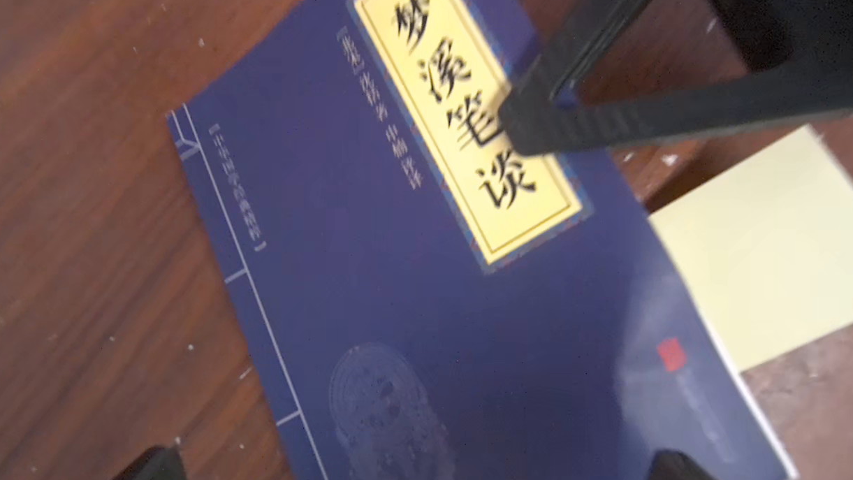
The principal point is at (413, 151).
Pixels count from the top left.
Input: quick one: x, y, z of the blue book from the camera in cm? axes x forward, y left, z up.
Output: (13.9, -2.0, -4.7)
